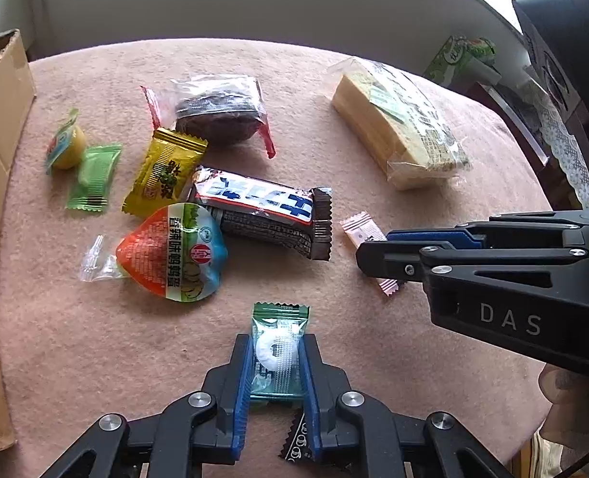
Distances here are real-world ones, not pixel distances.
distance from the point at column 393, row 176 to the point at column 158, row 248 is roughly 6 inches
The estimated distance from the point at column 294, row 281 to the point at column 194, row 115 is 4 inches.
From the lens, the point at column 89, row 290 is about 4 inches away.
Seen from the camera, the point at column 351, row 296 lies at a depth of 6 inches.
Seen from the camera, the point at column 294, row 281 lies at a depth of 6 inches.
